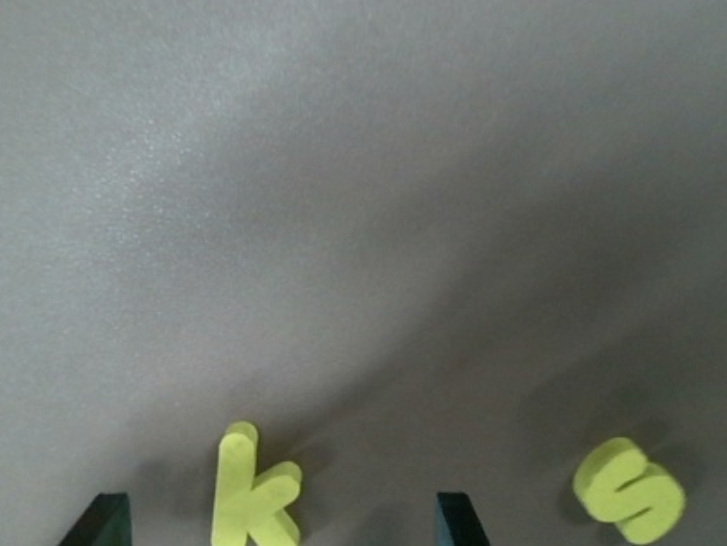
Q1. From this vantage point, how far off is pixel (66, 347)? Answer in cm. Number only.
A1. 16.4

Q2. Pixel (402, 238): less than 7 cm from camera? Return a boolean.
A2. false

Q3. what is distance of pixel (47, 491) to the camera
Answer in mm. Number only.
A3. 170

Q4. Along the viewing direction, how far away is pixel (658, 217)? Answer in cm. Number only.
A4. 16.3

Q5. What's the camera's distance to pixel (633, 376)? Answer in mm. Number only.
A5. 169

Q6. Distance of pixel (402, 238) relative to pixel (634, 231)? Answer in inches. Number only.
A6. 2.2

